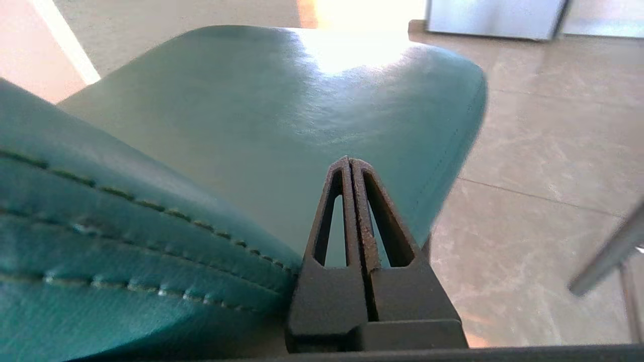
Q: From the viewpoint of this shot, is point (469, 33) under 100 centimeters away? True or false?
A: false
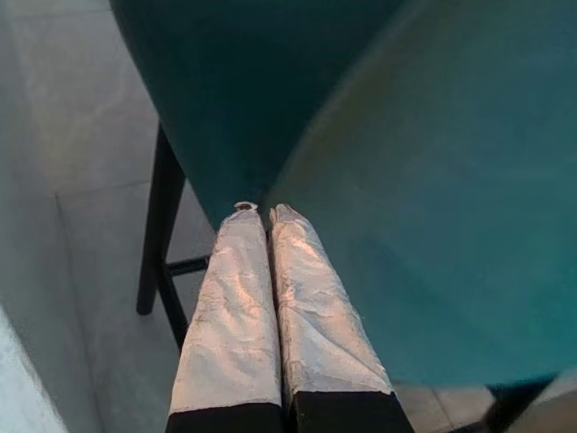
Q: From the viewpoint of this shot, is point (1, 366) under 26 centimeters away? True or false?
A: true
